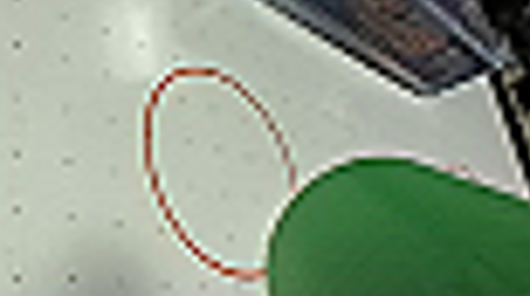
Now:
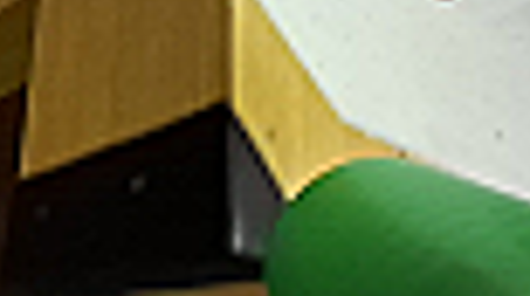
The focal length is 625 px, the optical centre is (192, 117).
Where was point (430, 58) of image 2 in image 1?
out of view
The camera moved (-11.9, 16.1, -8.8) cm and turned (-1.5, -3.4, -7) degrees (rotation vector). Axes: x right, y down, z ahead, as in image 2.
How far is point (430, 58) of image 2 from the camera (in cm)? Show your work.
In image 1: out of view, so can't triangulate
Depth by eye ≈ 38.5 cm
